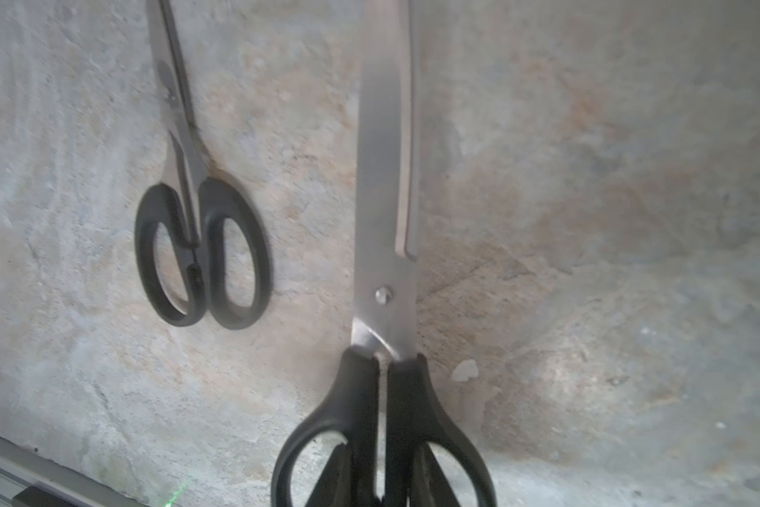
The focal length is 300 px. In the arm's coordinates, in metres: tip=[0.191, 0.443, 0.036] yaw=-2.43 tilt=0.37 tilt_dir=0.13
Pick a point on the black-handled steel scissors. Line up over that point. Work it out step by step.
Black-handled steel scissors: at (174, 200)
Going straight down, the gripper lands at: (385, 450)
Gap right in the image ≈ -0.092 m
Gap up in the image ≈ 0.070 m
Image right, in the arm's axes = (cos(yaw), sin(yaw)) = (cos(-2.43), sin(-2.43)) = (-0.757, -0.653)
Image up, in the arm's axes = (-sin(yaw), cos(yaw)) = (0.653, -0.757)
Move = gap right × image right + gap up × image up = -0.092 × (-0.757, -0.653) + 0.070 × (0.653, -0.757) = (0.115, 0.007) m
Goal = tip + move = (0.191, 0.443) + (0.115, 0.007) = (0.306, 0.450) m
Length of the move = √(0.115² + 0.007²) = 0.115 m
Lined up already (within 0.02 m)? 0.115 ≥ 0.02, so no
